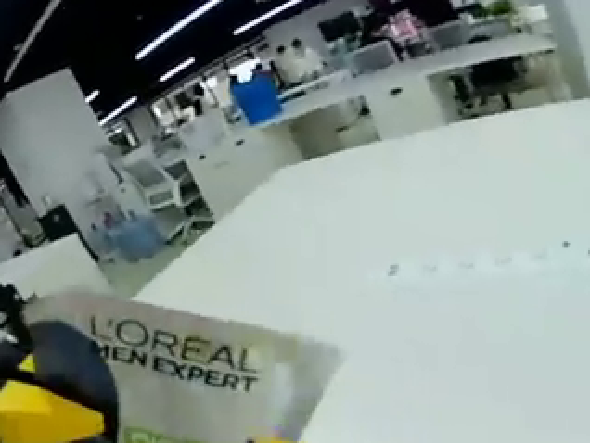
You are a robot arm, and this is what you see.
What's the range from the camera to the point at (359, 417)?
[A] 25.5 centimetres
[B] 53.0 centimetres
A
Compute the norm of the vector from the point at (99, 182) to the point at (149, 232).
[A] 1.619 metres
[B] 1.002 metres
B
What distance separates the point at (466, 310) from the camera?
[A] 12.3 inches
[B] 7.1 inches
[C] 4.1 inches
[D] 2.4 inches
A
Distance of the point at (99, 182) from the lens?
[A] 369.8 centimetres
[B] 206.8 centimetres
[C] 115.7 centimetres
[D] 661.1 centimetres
A
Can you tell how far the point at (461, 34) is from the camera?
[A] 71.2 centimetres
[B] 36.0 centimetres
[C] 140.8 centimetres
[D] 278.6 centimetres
D
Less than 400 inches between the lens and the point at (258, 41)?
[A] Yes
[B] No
A
